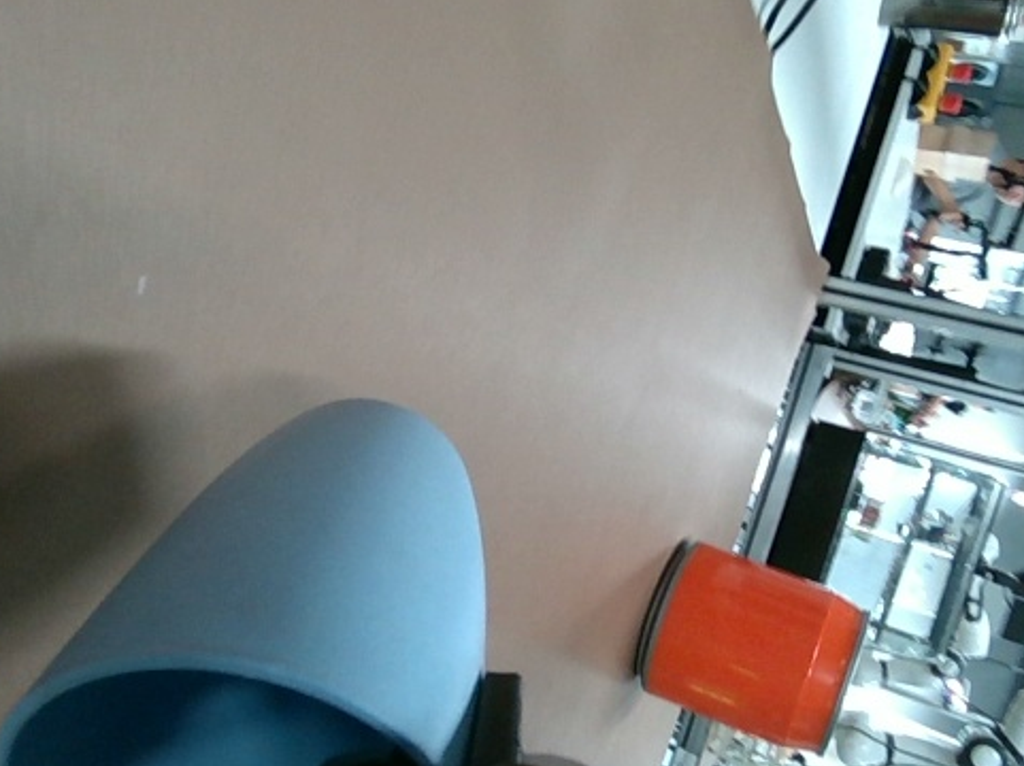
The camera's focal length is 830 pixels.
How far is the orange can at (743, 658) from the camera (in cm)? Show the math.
Real span: about 17.0 cm
Opposite edges: (721, 721), (775, 569)
Span in pixels = sqrt((775 - 721)^2 + (721 - 569)^2) = 161 px
Distance from the camera = focal length * real span / span in pixels = 830 * 17.0 / 161 = 87.6 cm
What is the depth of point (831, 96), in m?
0.955
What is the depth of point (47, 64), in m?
0.165
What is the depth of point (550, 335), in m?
0.437
